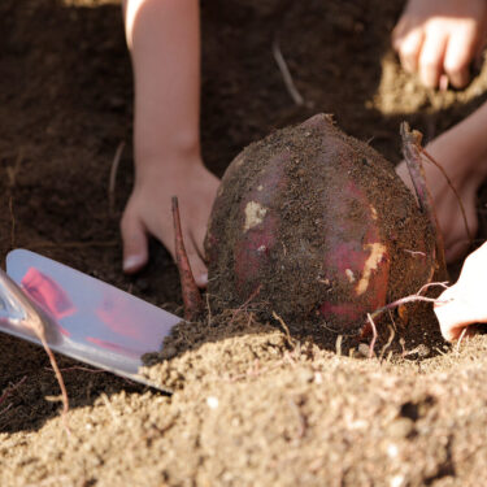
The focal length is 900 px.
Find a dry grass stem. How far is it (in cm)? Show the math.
Position in the image: (114, 175)
Edge pixels: (109, 213), (122, 140)
Apparent size = sqrt((122 - 109)**2 + (213 - 140)**2) = 74 px
Real size ~ 6.0 cm
Depth = focal length * real size / apparent size = 900 * 6.0 / 74 = 73.0 cm
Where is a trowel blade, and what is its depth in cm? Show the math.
Position in the image: (87, 314)
Edge pixels: (7, 270), (155, 351)
Apparent size = sqrt((155 - 7)**2 + (351 - 270)**2) = 169 px
Real size ~ 9.6 cm
Depth = focal length * real size / apparent size = 900 * 9.6 / 169 = 51.1 cm
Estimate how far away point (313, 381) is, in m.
0.457
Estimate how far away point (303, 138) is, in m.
0.552
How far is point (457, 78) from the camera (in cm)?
75.1
